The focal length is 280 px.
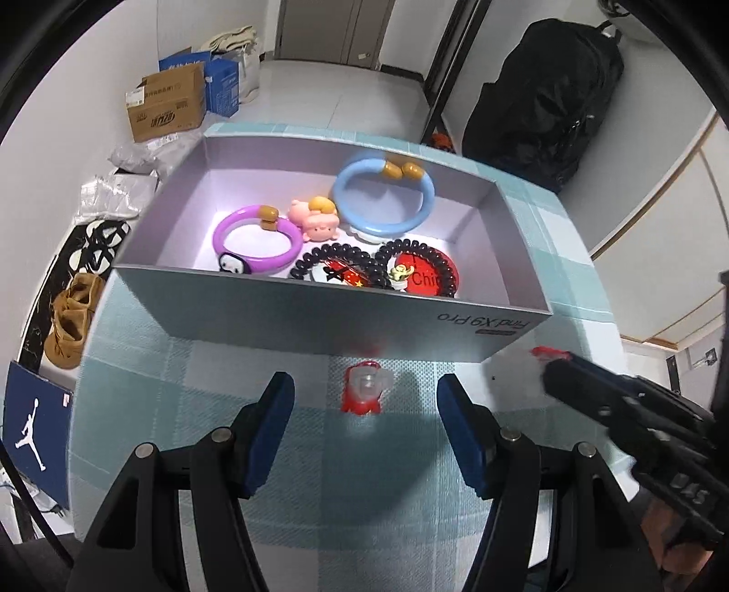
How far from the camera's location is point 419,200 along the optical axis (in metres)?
0.167

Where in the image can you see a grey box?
[318, 313]

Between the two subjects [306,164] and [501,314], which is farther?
[306,164]

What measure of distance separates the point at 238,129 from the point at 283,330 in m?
0.245

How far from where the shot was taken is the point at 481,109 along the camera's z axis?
455mm

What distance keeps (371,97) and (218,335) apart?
1.722 metres

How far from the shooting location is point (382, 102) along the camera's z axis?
127.3 cm

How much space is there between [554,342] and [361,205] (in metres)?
0.173

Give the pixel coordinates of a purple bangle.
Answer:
(257, 239)

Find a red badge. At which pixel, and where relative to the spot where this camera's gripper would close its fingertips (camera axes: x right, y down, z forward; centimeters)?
(426, 278), offset (3.9, -5.5, 4.0)

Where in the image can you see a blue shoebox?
(32,428)

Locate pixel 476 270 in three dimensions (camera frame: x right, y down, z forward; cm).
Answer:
(7.1, -2.6, 16.7)

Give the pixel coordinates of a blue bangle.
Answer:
[381, 197]

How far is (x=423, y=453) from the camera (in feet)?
0.413

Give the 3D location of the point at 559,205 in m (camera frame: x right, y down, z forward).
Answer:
(0.262, -0.141, 0.290)

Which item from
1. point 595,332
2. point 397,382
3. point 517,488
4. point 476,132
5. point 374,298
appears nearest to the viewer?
point 517,488

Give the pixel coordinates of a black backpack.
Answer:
(546, 91)

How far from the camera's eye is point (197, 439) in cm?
10.5

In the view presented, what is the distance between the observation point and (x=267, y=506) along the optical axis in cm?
9.9

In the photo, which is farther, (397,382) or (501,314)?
(397,382)

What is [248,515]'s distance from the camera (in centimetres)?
9.4

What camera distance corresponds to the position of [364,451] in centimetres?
12.2

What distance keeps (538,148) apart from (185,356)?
546 millimetres
